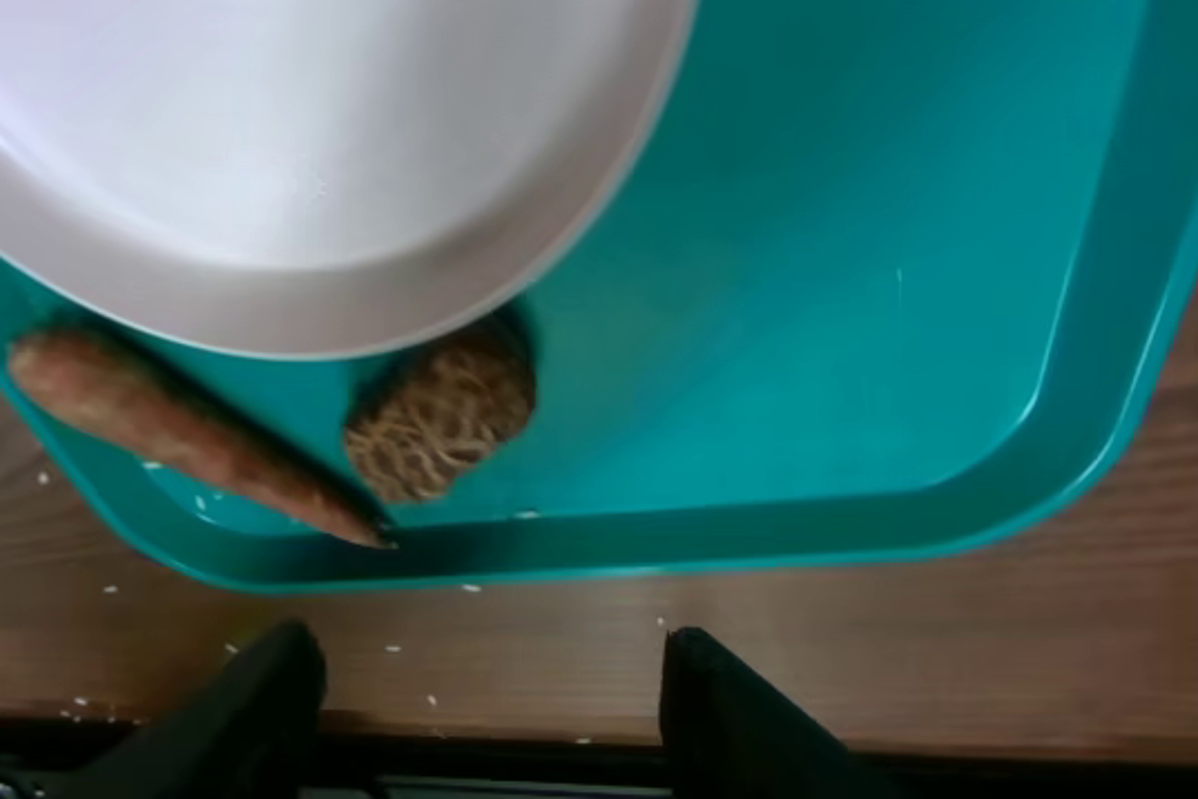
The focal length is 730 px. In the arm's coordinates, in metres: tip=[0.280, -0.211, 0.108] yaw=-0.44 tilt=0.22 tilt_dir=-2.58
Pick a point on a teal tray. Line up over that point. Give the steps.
Teal tray: at (855, 315)
Going straight down, the gripper lands at: (545, 268)
Gap right in the picture ~ 0.079 m
Gap up in the picture ~ -0.007 m
Picture right, in the arm's axes = (cos(yaw), sin(yaw)) = (cos(-0.44), sin(-0.44)) = (0.905, -0.426)
Picture up, in the arm's axes = (-sin(yaw), cos(yaw)) = (0.426, 0.905)
Move = gap right * picture right + gap up * picture up = 0.079 * (0.905, -0.426) + (-0.007) * (0.426, 0.905) = (0.069, -0.040) m
New position = tip + move = (0.280, -0.211) + (0.069, -0.040) = (0.349, -0.251) m
Length of the move = sqrt(0.069**2 + (-0.040)**2) = 0.080 m
Lined up before moving (within 0.02 m)? 0.080 >= 0.02, so no
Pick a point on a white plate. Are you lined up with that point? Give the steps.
White plate: at (291, 172)
Going straight down, the gripper lands at: (545, 268)
Gap right in the picture ~ -0.061 m
Gap up in the picture ~ 0.024 m
Picture right, in the arm's axes = (cos(yaw), sin(yaw)) = (cos(-0.44), sin(-0.44)) = (0.905, -0.426)
Picture up, in the arm's axes = (-sin(yaw), cos(yaw)) = (0.426, 0.905)
Move = gap right * picture right + gap up * picture up = -0.061 * (0.905, -0.426) + 0.024 * (0.426, 0.905) = (-0.045, 0.048) m
New position = tip + move = (0.280, -0.211) + (-0.045, 0.048) = (0.235, -0.163) m
Length of the move = sqrt((-0.045)**2 + 0.048**2) = 0.066 m
Lined up (within 0.02 m)? 0.066 >= 0.02, so no
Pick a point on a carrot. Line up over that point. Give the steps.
Carrot: at (85, 378)
Going straight down, the gripper lands at: (545, 268)
Gap right in the picture ~ -0.124 m
Gap up in the picture ~ -0.031 m
Picture right, in the arm's axes = (cos(yaw), sin(yaw)) = (cos(-0.44), sin(-0.44)) = (0.905, -0.426)
Picture up, in the arm's axes = (-sin(yaw), cos(yaw)) = (0.426, 0.905)
Move = gap right * picture right + gap up * picture up = -0.124 * (0.905, -0.426) + (-0.031) * (0.426, 0.905) = (-0.125, 0.025) m
New position = tip + move = (0.280, -0.211) + (-0.125, 0.025) = (0.155, -0.186) m
Length of the move = sqrt((-0.125)**2 + 0.025**2) = 0.127 m
Lined up before moving (within 0.02 m)? 0.127 >= 0.02, so no
